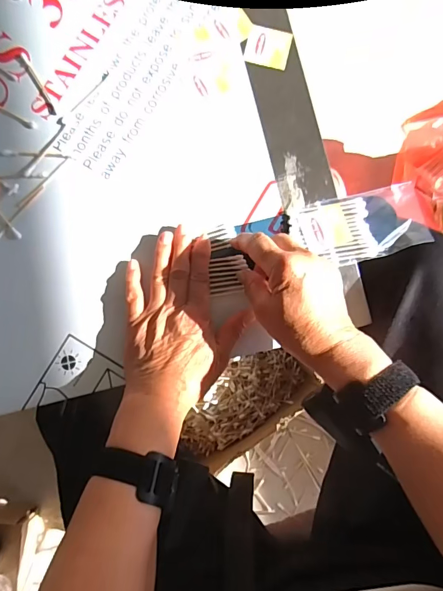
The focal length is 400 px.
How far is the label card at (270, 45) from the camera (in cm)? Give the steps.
Edges: (246, 42), (289, 53)
Real size ~ 4.5 cm
Apparent size = sqrt((289 - 246)**2 + (53 - 42)**2) = 44 px
Distance from the camera = focal length * real size / apparent size = 400 * 4.5 / 44 = 40.9 cm
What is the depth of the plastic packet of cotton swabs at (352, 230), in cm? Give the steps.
Edges: (290, 235), (418, 205)
Real size ~ 12.9 cm
Apparent size = sqrt((418 - 290)**2 + (235 - 205)**2) = 131 px
Distance from the camera = focal length * real size / apparent size = 400 * 12.9 / 131 = 39.4 cm
